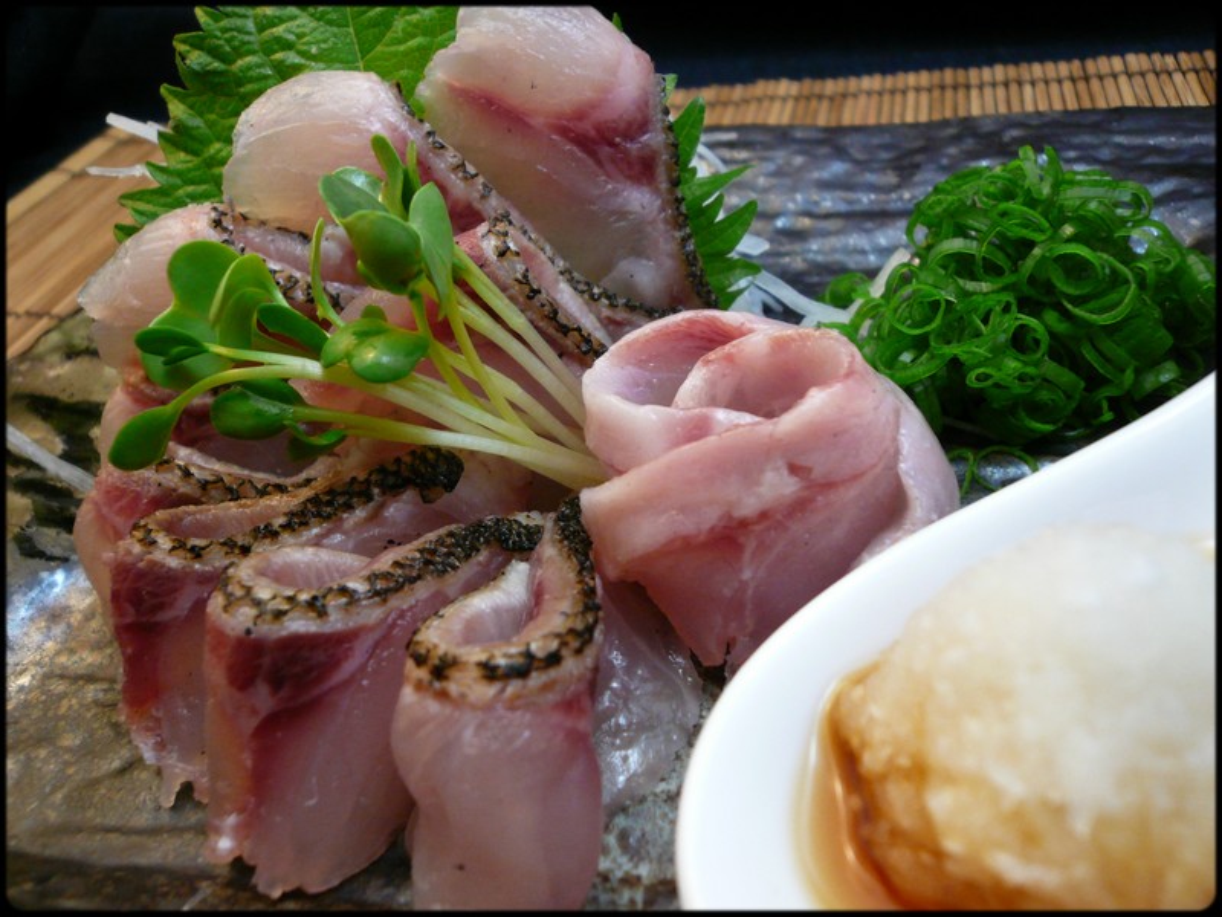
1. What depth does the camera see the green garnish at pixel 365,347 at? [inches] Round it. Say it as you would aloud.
seven inches
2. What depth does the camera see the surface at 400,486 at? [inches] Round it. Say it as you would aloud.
seven inches
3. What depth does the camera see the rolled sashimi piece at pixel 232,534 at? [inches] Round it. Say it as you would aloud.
seven inches
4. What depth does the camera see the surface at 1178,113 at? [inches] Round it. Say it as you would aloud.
ten inches
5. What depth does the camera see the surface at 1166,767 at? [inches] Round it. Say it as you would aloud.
five inches
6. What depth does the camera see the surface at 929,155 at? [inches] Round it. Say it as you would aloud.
ten inches
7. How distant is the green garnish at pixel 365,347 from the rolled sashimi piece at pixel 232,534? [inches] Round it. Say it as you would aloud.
one inch
